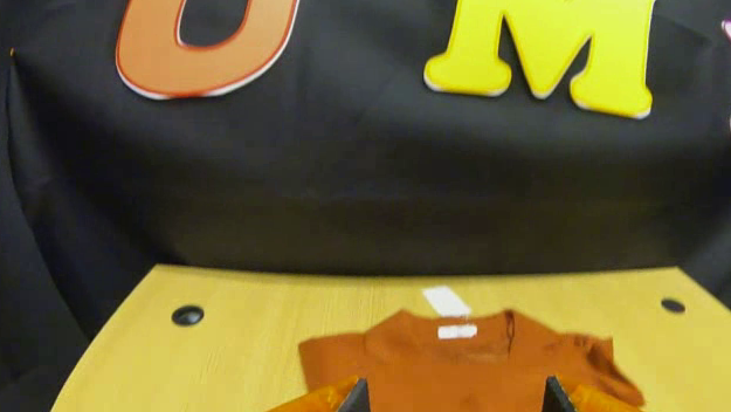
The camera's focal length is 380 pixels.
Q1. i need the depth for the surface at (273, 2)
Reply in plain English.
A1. The range from the camera to the surface at (273, 2) is 41.4 centimetres.

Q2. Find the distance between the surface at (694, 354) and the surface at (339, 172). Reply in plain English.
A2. From the surface at (694, 354) to the surface at (339, 172) it is 64.6 centimetres.

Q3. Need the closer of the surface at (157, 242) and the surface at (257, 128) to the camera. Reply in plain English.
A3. Between the surface at (157, 242) and the surface at (257, 128), the one closer to the camera is the surface at (257, 128).

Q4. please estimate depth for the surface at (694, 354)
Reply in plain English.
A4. In this image, the depth of the surface at (694, 354) is roughly 38.1 centimetres.

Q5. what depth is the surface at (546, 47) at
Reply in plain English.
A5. Seen from the camera, the surface at (546, 47) lies at a depth of 41.3 centimetres.

